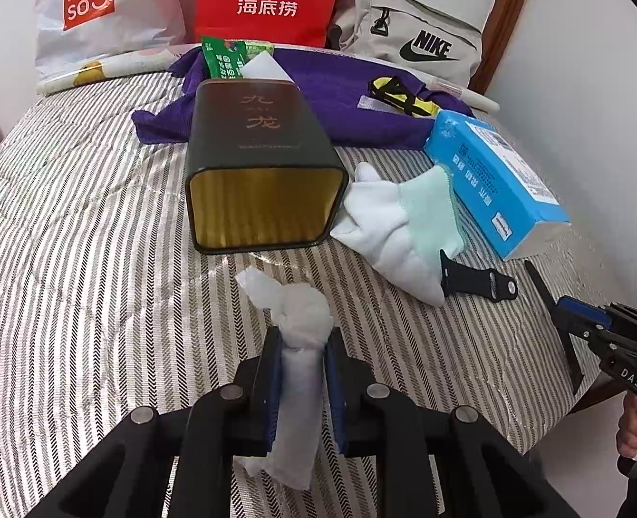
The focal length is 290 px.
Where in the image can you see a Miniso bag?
[93,3]

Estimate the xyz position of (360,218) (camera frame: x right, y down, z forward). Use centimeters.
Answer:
(2.3, -2.2, 15.8)

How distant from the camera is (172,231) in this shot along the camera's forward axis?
16.6 cm

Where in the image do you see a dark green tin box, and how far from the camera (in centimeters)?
(260, 169), 12.5 centimeters

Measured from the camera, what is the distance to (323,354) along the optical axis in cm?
11.5

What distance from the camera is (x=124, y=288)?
13.7 cm

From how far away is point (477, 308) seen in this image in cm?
18.8

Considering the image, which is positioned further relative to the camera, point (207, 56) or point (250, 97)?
point (207, 56)

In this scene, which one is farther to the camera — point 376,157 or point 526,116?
point 526,116

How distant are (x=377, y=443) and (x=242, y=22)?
530 mm

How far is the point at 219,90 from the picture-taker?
16.6cm

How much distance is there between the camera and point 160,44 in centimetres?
29.6

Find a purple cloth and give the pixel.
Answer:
(345, 102)

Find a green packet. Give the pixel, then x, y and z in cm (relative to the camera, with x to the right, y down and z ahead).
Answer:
(231, 57), at (-9.2, -22.2, 25.5)

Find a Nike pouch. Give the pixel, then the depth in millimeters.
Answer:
(407, 36), 400 millimeters

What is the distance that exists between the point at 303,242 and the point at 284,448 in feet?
0.385

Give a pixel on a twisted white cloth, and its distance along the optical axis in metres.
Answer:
[295, 359], 0.112 metres

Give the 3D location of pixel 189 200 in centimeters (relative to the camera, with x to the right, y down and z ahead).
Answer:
(-6.1, -2.8, 12.7)

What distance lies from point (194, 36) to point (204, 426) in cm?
52.7

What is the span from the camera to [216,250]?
0.163 m

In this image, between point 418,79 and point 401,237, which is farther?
point 418,79

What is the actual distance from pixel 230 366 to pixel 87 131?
0.934 feet

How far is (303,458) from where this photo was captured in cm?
9.5
